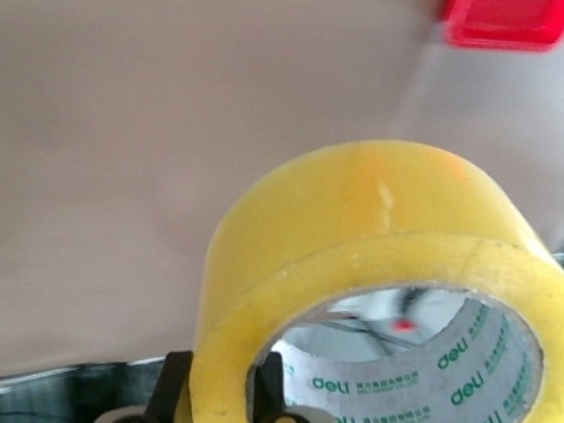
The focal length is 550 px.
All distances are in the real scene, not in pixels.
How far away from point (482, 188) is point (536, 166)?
1.103 metres

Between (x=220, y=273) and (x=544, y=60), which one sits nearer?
(x=220, y=273)

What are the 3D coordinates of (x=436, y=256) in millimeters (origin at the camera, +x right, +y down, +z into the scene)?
(35, 10, 126)

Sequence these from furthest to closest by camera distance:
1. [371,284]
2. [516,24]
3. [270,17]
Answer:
[516,24] > [270,17] > [371,284]

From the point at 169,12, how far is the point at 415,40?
14.17 inches

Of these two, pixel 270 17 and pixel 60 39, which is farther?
pixel 270 17

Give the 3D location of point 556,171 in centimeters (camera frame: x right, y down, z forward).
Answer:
(59.0, -8.9, 120.3)

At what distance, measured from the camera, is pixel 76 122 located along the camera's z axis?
0.579 meters

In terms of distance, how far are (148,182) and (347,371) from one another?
51.7cm

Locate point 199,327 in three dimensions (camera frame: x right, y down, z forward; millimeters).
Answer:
(-22, 30, 145)

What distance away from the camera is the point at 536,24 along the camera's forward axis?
853mm

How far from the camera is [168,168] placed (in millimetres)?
679

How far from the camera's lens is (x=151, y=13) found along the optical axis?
0.543 meters

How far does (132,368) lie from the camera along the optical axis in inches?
35.31

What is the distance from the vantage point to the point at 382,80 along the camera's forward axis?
0.768m

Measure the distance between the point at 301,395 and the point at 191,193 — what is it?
0.551 meters

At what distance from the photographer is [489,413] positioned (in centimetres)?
17.2

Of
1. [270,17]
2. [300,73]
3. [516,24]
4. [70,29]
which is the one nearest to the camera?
[70,29]

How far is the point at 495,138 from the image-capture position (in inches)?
39.45

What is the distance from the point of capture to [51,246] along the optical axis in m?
0.667

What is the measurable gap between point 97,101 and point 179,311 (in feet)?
1.318

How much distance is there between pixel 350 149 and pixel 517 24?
80.1 cm

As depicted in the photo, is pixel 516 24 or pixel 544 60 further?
pixel 544 60
